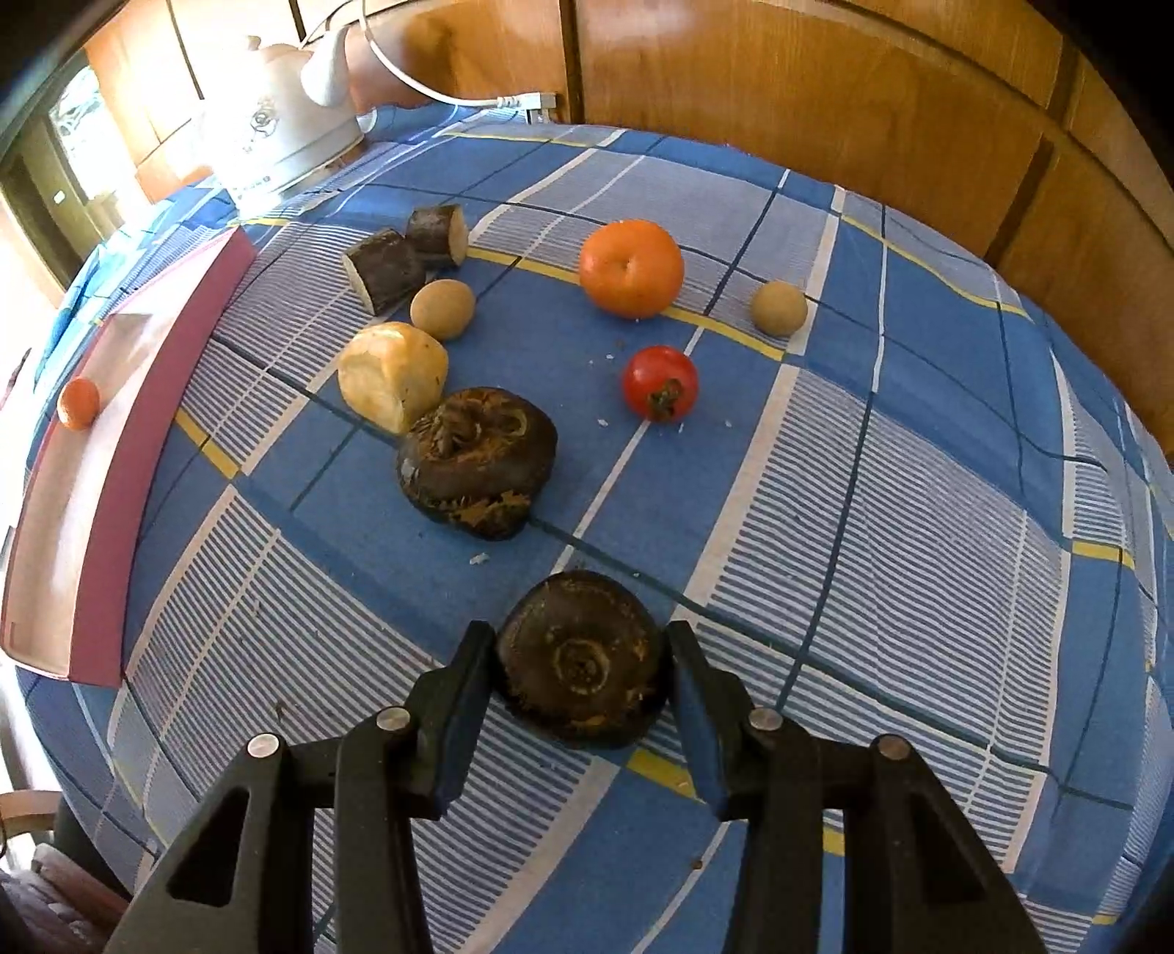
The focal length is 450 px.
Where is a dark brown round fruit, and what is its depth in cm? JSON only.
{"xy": [580, 650], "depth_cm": 10.0}
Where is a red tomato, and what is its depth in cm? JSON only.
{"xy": [658, 376], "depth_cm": 13.7}
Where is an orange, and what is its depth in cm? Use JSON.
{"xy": [629, 263], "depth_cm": 14.8}
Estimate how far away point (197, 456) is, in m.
0.155
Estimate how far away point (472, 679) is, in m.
0.093
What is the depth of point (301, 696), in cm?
11.5
